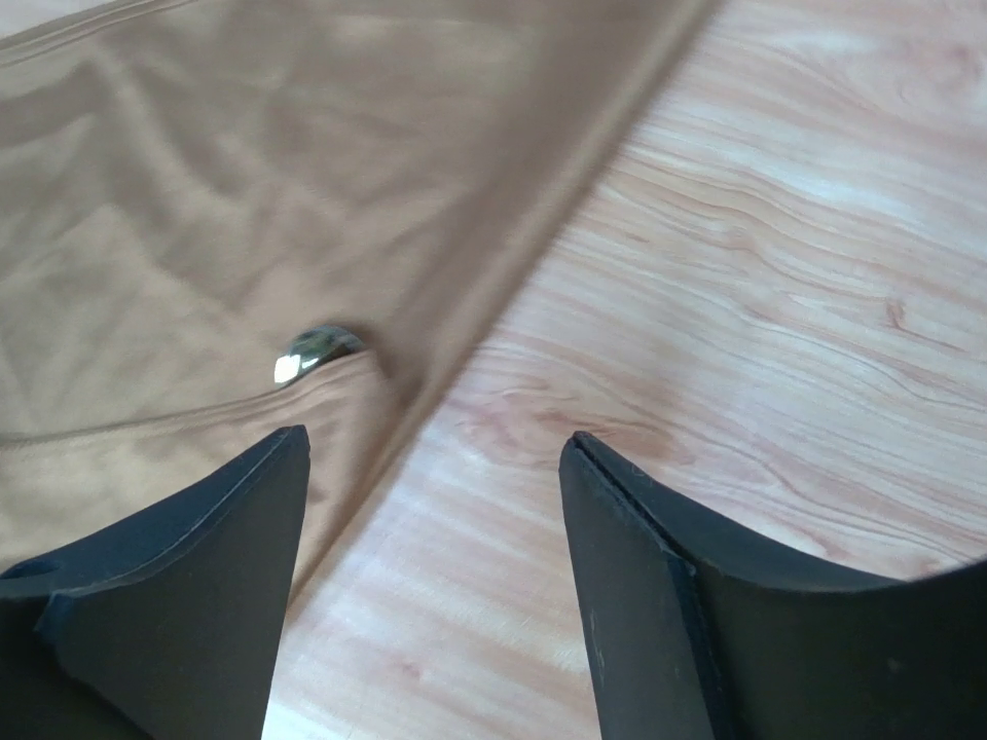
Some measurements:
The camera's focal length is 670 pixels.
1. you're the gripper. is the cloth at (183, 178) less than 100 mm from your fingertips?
No
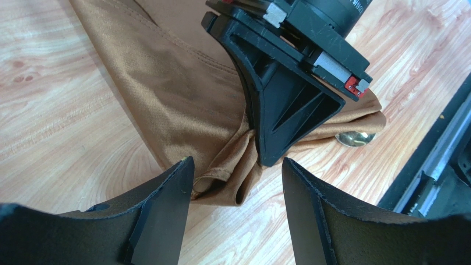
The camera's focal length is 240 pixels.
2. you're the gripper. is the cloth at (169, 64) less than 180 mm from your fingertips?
Yes
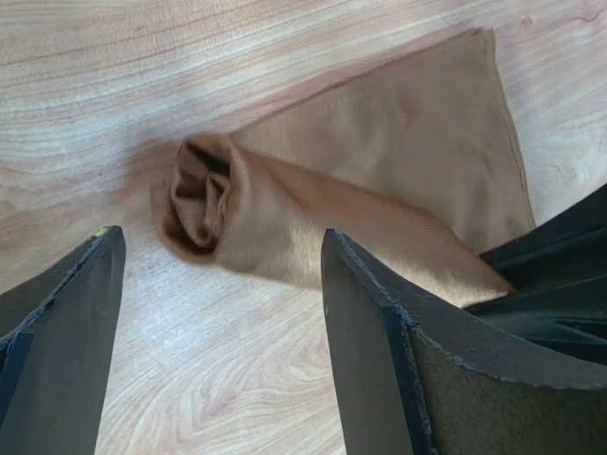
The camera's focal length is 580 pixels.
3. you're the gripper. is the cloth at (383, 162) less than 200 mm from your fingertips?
Yes
